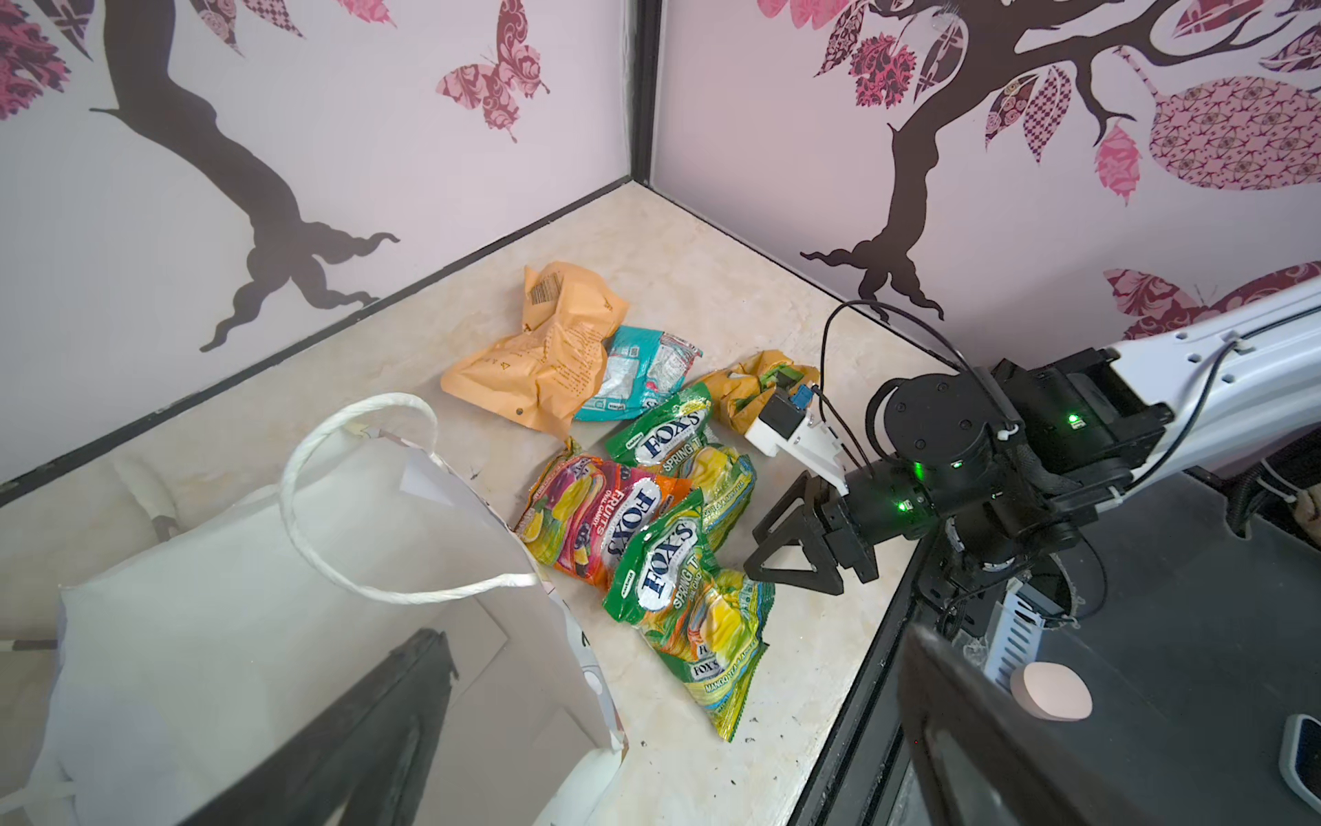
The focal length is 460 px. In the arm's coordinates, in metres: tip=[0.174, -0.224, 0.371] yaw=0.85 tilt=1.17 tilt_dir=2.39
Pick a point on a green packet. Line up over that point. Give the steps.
Green packet: at (694, 606)
Spot straight below the gripper: (629, 774)
Error right in the picture ≈ 0.051 m
Error up in the picture ≈ 0.107 m
Picture right, in the arm's axes = (cos(yaw), sin(yaw)) = (cos(0.85), sin(0.85)) = (0.660, 0.751)
Picture up, in the arm's axes = (-sin(yaw), cos(yaw)) = (-0.751, 0.660)
Move = error right × picture right + error up × picture up = 0.051 × (0.660, 0.751) + 0.107 × (-0.751, 0.660) = (-0.047, 0.109) m
New position = tip + move = (0.174, -0.224) + (-0.047, 0.109) = (0.127, -0.115) m
Distance to move = √((-0.047)² + 0.109²) = 0.119 m
Lined up before moving (within 0.02 m)? 0.119 ≥ 0.02, so no
